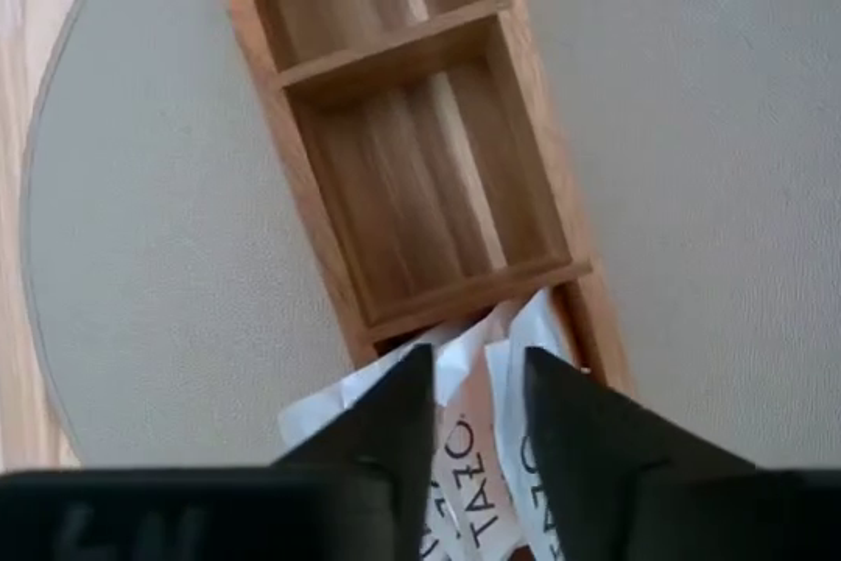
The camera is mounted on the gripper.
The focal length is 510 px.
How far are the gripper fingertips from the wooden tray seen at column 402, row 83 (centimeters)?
about 11.4 cm
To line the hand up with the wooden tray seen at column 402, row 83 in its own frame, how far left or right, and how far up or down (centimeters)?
2.2 cm left, then 6.2 cm up
